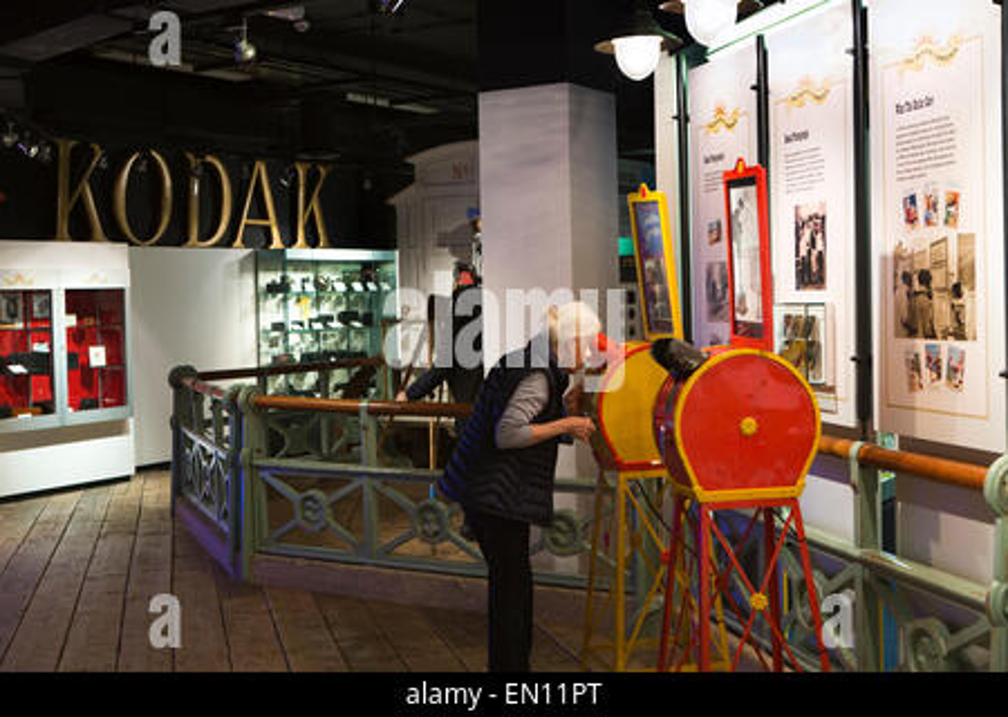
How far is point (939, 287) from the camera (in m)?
3.715
